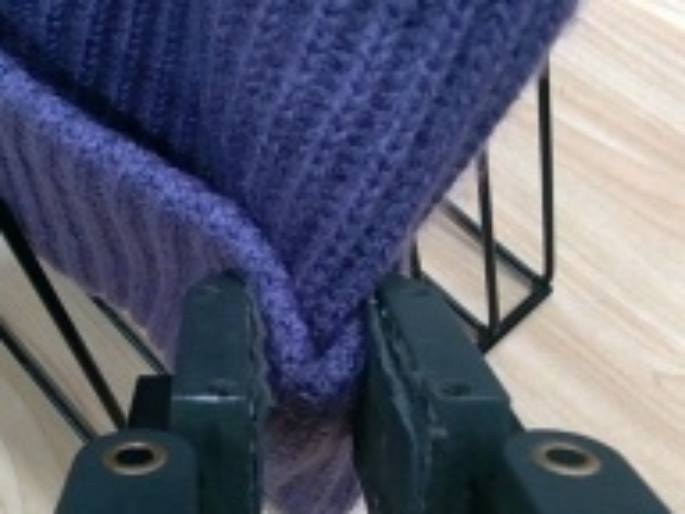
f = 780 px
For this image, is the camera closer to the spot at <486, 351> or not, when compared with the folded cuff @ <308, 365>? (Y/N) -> N
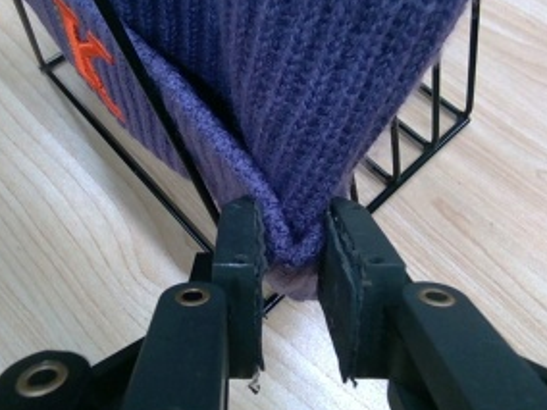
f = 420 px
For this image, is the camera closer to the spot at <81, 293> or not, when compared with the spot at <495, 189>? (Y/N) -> Y
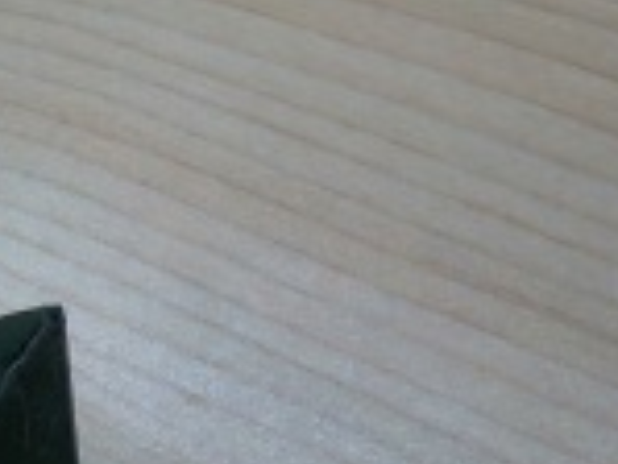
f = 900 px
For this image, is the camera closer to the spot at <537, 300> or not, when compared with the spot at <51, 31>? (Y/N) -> Y
